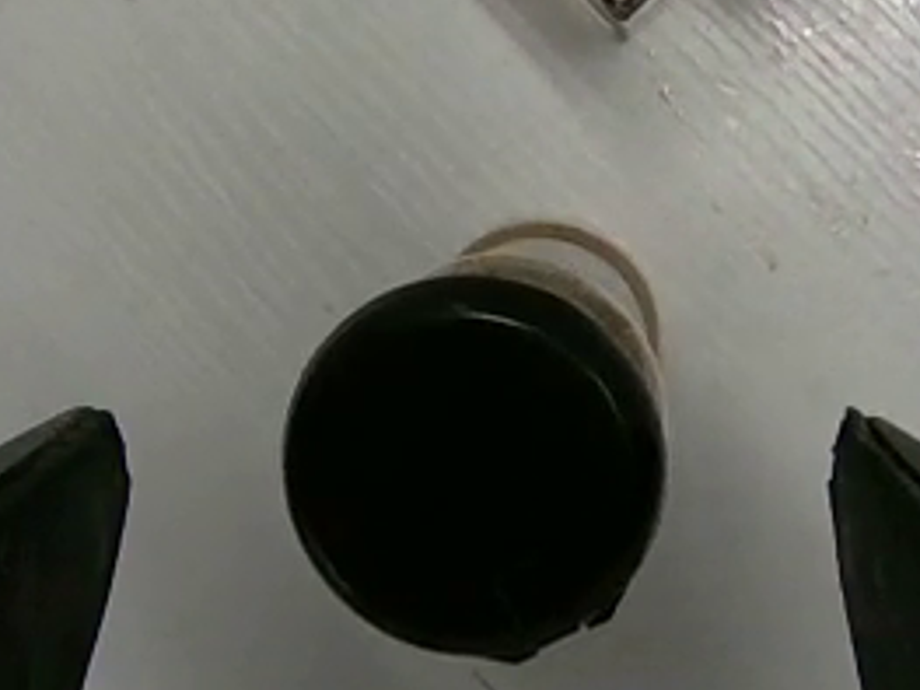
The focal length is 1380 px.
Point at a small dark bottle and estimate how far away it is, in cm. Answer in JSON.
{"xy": [473, 439], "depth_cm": 14.0}
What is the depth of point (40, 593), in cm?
12.5
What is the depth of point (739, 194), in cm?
23.9
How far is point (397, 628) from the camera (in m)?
0.14
